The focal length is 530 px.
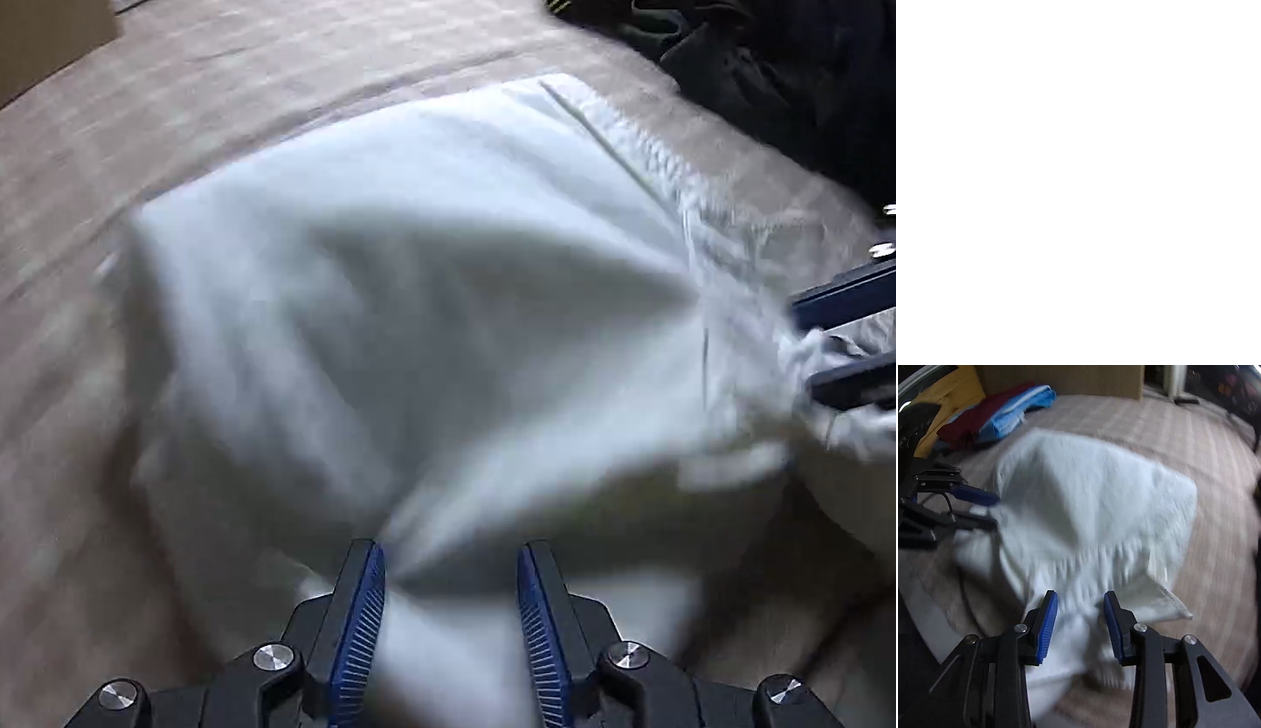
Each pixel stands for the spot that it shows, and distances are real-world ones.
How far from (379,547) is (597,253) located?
10.1 cm

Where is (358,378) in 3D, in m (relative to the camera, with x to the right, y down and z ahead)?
(-0.021, 0.003, 0.127)

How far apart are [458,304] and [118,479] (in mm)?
119

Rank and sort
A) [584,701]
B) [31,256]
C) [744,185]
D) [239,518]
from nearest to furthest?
1. [584,701]
2. [239,518]
3. [31,256]
4. [744,185]

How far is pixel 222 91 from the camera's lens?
0.808 ft

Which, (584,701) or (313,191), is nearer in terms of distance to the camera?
(584,701)

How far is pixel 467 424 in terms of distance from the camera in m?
0.129

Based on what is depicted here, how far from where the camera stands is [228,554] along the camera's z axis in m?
0.112

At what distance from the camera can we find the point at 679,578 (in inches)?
4.88

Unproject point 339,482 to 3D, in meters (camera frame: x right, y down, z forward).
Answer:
(-0.024, 0.026, 0.115)

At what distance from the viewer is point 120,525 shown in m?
0.136

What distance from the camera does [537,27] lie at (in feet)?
1.011

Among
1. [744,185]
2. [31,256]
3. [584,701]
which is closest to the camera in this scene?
[584,701]

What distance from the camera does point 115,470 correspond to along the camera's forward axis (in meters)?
0.144

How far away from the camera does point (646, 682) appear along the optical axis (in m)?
0.063

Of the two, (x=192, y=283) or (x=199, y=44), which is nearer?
(x=192, y=283)

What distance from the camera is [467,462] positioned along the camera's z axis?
12.4 cm

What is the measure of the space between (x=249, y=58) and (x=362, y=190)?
0.672 feet

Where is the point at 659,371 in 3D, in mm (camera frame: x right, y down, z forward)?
(58, 1, 137)

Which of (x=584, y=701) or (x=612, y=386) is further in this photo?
(x=612, y=386)

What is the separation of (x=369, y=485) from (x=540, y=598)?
4.7 centimetres

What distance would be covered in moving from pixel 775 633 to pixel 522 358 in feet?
0.395

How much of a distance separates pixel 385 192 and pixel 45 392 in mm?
140
